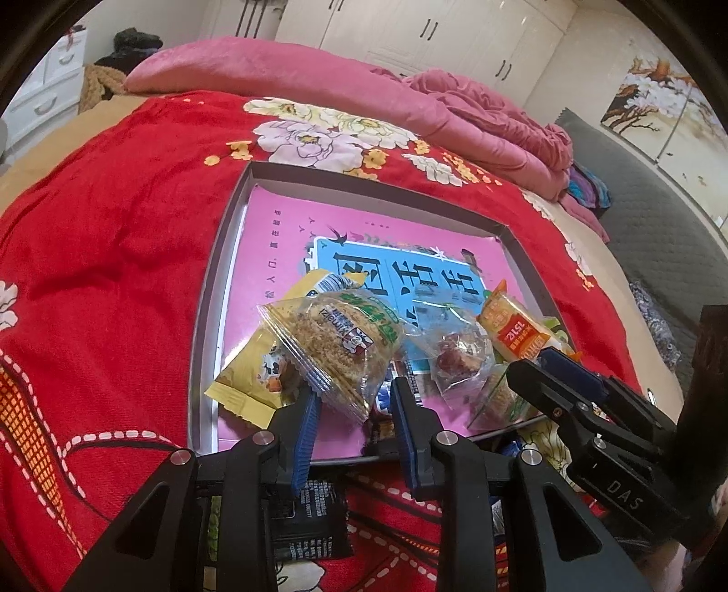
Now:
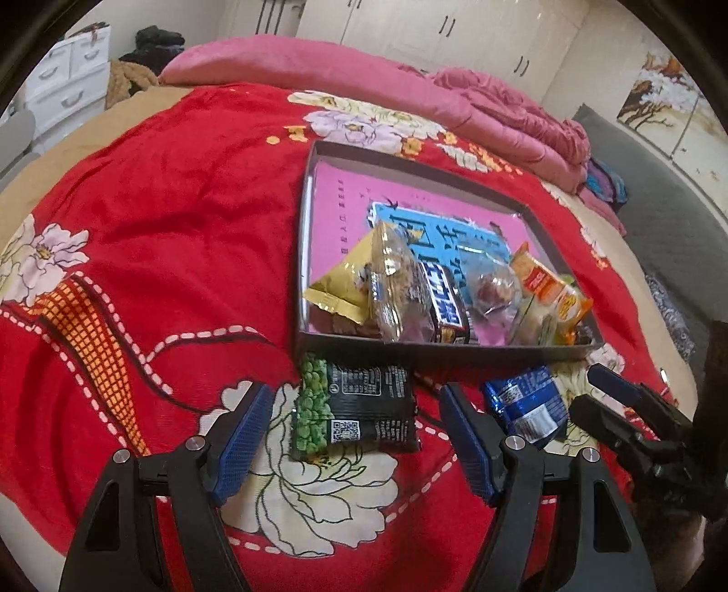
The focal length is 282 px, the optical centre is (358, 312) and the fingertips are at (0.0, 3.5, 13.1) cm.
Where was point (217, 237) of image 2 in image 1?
[130, 294]
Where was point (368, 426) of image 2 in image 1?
[281, 549]
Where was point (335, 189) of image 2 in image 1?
[269, 222]
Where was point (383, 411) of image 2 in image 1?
[298, 533]
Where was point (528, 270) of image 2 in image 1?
[504, 319]
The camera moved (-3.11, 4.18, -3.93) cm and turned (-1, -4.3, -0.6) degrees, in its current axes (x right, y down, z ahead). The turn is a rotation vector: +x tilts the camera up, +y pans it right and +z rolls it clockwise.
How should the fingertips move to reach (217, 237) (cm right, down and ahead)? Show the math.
Match in image 1: (130, 294)
Lens distortion: too large to triangulate
Depth ≈ 18.7 cm
Right of the camera ≈ -10.6 cm
Down from the camera ≈ -5.6 cm
Offset = (right, down, depth) − fingertips = (-10.6, -5.6, 18.7) − (0.0, 3.5, 13.1) = (-10.6, -9.1, 5.6) cm
Would the fingertips close on that exact spot? no
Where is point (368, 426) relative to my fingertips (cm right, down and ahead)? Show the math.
Match in image 1: (281, 549)
Lens distortion: too large to triangulate
Depth ≈ 12.4 cm
Right of the camera ≈ 0.5 cm
Down from the camera ≈ 5.4 cm
Offset = (right, down, depth) − fingertips = (0.5, 5.4, 12.4) − (0.0, 3.5, 13.1) = (0.5, 1.9, -0.7) cm
Would the fingertips close on that exact spot? maybe
